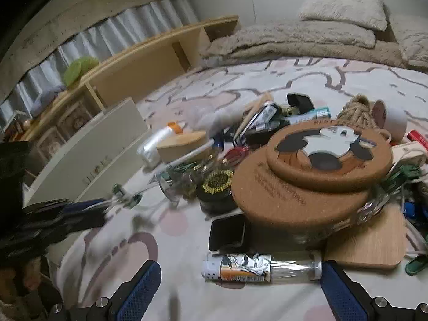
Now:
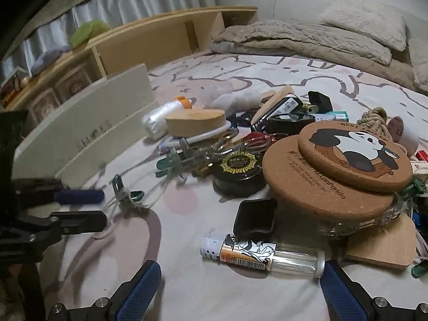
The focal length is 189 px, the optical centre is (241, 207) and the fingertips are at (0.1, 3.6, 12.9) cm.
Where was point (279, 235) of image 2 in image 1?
[256, 246]
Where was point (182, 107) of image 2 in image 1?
[173, 132]
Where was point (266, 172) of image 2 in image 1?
[233, 189]
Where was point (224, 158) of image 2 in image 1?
[206, 179]
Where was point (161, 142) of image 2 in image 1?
[156, 170]
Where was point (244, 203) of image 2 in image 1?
[216, 221]
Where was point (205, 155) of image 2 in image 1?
[189, 179]
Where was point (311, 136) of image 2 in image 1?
[278, 145]
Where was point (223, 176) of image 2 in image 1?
[205, 197]
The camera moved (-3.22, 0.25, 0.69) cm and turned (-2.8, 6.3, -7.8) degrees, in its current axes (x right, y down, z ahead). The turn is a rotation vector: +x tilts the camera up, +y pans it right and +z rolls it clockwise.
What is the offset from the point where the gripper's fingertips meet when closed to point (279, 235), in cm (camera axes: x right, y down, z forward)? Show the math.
Match in image 1: (256, 246)
Lens distortion: small
Without the rotation = (256, 246) rotated by (2.8, -6.3, 7.8) degrees = (230, 237)
Shift in x = 230 − 279 = -49 px
Pixels from centre = 230 − 241 = -11 px
Depth = (focal length × move right − pixels from centre × move ahead) ÷ shift = (189 × (-3.22) − (-11) × 0.69) ÷ (-49) = (-608.58 − (-7.59)) ÷ (-49) = -600.99 ÷ (-49) = 12.3 cm
Right of the camera = (x − centre x) × depth ÷ focal length = (279 − 241) × 12.3 ÷ 189 = 2.5 cm
Down from the camera = (y − centre y) × depth ÷ focal length = (235 − 207) × 12.3 ÷ 189 = 1.8 cm
Offset = (right, down, depth) − fingertips = (2.5, 1.8, 12.3) − (0.1, 3.6, 12.9) = (2.4, -1.8, -0.6) cm
Between the fingers? no
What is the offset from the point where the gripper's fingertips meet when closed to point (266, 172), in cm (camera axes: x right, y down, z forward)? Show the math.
Match in image 1: (233, 189)
Lens distortion: small
Without the rotation = (233, 189) rotated by (2.8, -6.3, 7.8) degrees = (215, 177)
Shift in x = 215 − 266 = -51 px
Pixels from centre = 215 − 241 = -26 px
Depth = (focal length × move right − pixels from centre × move ahead) ÷ shift = (189 × (-3.22) − (-26) × 0.69) ÷ (-51) = (-608.58 − (-17.94)) ÷ (-51) = -590.64 ÷ (-51) = 11.6 cm
Right of the camera = (x − centre x) × depth ÷ focal length = (266 − 241) × 11.6 ÷ 189 = 1.5 cm
Down from the camera = (y − centre y) × depth ÷ focal length = (172 − 207) × 11.6 ÷ 189 = -2.1 cm
Offset = (right, down, depth) − fingertips = (1.5, -2.1, 11.6) − (0.1, 3.6, 12.9) = (1.4, -5.7, -1.3) cm
Between the fingers? no
